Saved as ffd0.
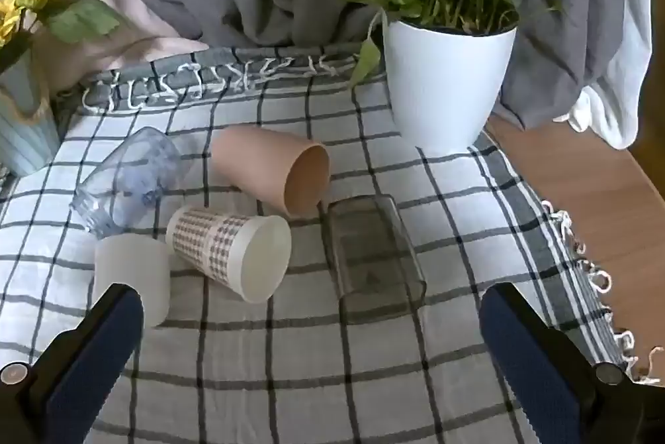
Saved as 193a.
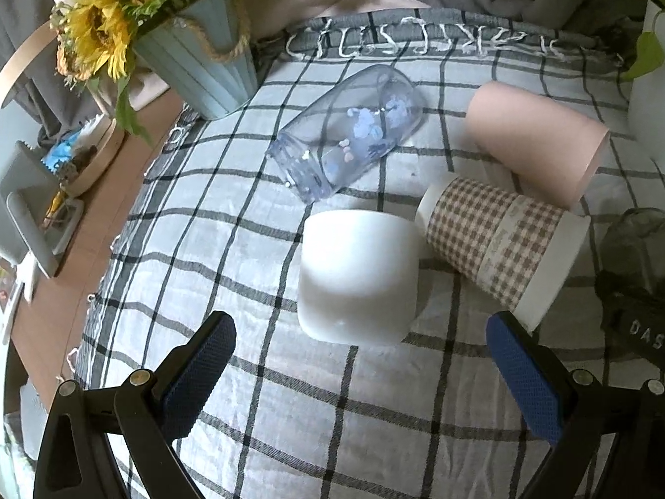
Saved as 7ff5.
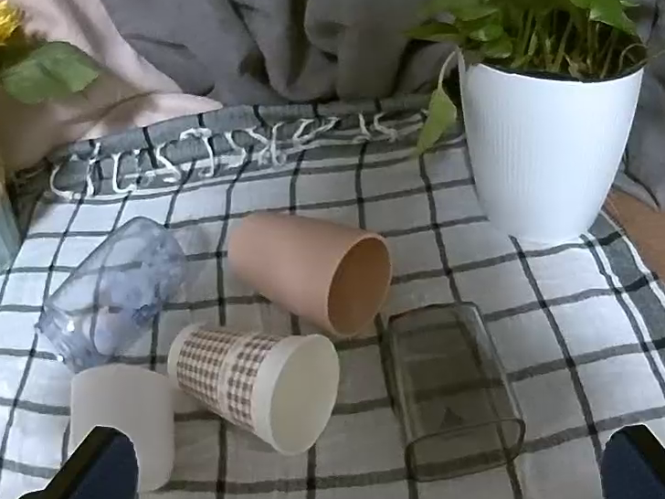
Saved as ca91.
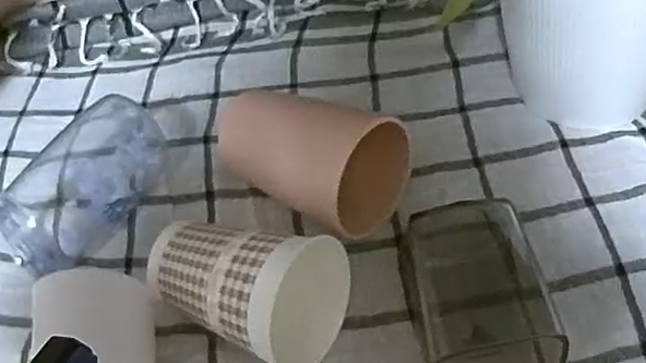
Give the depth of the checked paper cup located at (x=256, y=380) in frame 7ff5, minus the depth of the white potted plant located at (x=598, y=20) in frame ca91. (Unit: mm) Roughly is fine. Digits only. -75
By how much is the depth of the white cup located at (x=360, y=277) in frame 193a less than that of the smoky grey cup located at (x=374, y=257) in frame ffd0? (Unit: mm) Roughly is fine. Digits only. 207
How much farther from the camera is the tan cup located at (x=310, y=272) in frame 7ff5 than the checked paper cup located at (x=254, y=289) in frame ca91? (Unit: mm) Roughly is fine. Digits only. 54
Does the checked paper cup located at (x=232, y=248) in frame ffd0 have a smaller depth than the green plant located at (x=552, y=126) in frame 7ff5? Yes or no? Yes
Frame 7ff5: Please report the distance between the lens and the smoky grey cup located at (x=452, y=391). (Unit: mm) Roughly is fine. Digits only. 352
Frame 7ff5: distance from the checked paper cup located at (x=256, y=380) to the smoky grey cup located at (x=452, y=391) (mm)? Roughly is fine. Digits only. 128
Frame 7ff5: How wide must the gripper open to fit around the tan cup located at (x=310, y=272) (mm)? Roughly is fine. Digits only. 66
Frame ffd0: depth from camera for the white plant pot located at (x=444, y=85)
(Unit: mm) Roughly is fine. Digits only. 367
